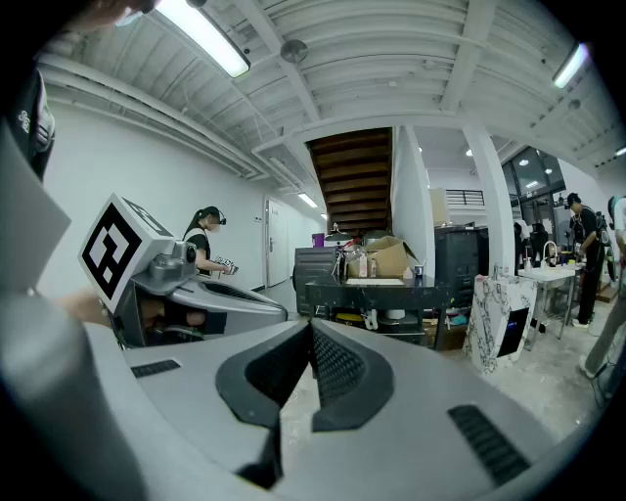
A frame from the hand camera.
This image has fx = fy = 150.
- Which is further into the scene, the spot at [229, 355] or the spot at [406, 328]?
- the spot at [406, 328]
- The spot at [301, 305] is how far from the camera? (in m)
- approx. 1.72 m
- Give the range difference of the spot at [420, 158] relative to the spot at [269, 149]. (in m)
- approx. -0.72 m
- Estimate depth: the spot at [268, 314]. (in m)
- approx. 0.12 m
